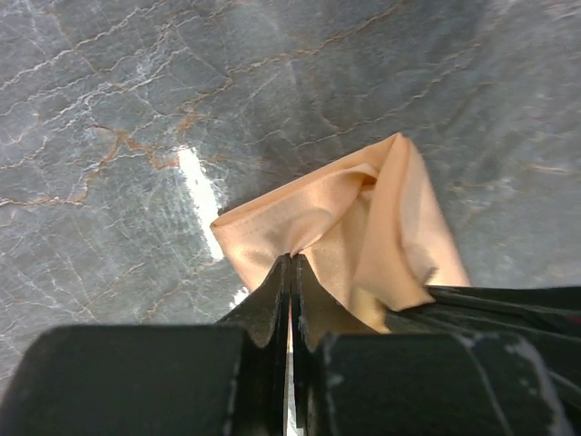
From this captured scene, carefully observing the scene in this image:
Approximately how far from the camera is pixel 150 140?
15.2cm

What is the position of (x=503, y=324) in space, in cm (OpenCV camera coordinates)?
(4.8, 2.4, 8.1)

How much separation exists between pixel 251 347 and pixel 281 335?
0.037 meters

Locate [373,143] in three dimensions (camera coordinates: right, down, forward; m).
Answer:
(0.034, -0.033, 0.157)

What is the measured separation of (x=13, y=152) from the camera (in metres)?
0.151

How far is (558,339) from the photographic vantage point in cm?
6.9

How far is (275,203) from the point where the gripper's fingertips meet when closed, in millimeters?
26

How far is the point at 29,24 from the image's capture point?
0.137m

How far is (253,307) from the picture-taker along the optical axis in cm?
9.2

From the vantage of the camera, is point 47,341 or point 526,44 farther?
point 526,44

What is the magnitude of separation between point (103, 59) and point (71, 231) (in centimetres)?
7.8

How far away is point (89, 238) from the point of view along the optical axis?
0.539 feet

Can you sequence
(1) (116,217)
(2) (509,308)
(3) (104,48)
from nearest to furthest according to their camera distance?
(2) (509,308) < (3) (104,48) < (1) (116,217)

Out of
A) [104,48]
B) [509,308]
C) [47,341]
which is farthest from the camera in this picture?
[104,48]

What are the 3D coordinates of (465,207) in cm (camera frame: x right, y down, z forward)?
(8.1, -0.6, 16.8)

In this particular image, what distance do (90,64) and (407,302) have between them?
0.149 metres

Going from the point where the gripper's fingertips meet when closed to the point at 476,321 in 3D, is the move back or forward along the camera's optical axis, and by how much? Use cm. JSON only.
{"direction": "back", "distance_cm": 6.3}

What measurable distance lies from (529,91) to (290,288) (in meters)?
0.136

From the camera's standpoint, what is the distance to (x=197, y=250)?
16.9cm

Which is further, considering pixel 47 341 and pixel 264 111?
pixel 264 111

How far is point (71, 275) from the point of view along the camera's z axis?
17.0cm

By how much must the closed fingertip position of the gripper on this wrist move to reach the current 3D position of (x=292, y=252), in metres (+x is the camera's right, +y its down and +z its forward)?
(0.000, -0.004, 0.003)

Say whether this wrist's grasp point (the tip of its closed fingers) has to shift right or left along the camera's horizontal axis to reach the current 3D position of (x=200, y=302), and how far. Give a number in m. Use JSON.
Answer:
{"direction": "left", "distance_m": 0.046}

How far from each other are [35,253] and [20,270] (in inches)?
0.48

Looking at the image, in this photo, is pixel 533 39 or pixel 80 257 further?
pixel 80 257

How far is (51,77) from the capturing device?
14.3 cm

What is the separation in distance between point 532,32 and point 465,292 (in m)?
0.122
